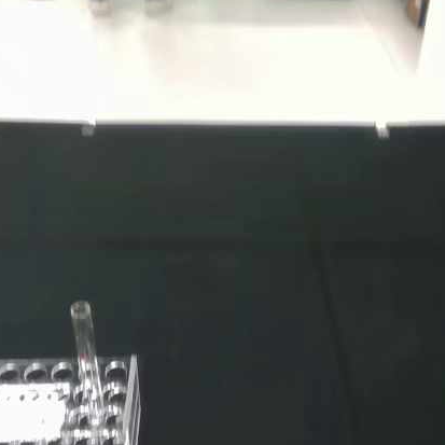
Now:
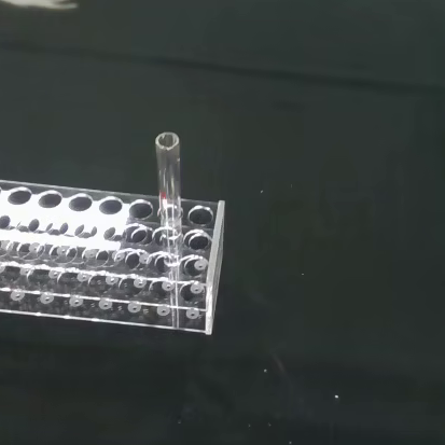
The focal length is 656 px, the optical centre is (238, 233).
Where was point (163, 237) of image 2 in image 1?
[85, 397]
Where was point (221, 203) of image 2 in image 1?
[133, 357]
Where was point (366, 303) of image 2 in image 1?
[271, 436]
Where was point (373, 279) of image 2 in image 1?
[275, 414]
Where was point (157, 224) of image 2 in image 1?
[78, 386]
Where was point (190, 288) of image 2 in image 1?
[112, 442]
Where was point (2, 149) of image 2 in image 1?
out of view
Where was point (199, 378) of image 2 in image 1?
out of view
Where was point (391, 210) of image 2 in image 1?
[287, 352]
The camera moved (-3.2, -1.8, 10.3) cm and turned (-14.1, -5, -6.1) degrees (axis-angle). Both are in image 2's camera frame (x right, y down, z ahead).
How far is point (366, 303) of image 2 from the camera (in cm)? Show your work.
Match in image 1: (271, 436)
Lens distortion: small
Corrected for the turn = (271, 436) rotated by (14.1, 5, 6.1) degrees = (314, 275)
Disparity in x = 314 - 366 = -52 px
Pixels from centre = 314 - 238 = 76 px
Depth = (focal length · move right - pixels from centre · move ahead) / disparity = (656 · (-3.2) - 76 · 10.3) / (-52) = (-2099.2 - 782.8) / (-52) = -2882 / (-52) = 55.4 cm
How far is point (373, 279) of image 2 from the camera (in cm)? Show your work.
Match in image 1: (275, 414)
Lens distortion: small
Corrected for the turn = (275, 414) rotated by (14.1, 5, 6.1) degrees = (320, 255)
Disparity in x = 320 - 373 = -53 px
Pixels from centre = 320 - 238 = 82 px
Depth = (focal length · move right - pixels from centre · move ahead) / disparity = (656 · (-3.2) - 82 · 10.3) / (-53) = (-2099.2 - 844.6) / (-53) = -2943.8 / (-53) = 55.5 cm
